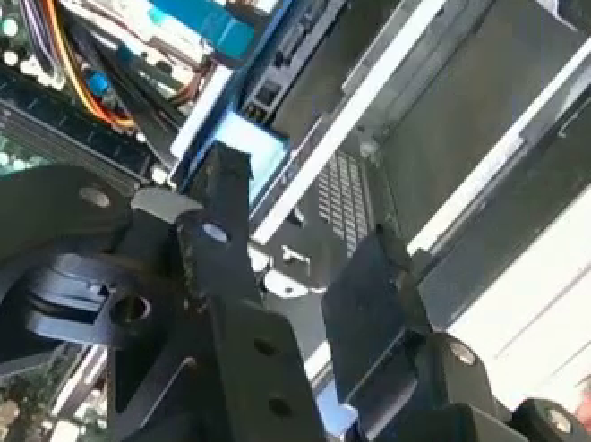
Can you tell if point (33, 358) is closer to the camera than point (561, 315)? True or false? True
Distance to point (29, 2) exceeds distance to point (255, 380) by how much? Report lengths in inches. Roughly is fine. 8 inches
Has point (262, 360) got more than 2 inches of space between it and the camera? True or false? True
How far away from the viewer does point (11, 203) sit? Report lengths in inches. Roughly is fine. 4 inches
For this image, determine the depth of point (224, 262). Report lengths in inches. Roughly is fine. 4 inches
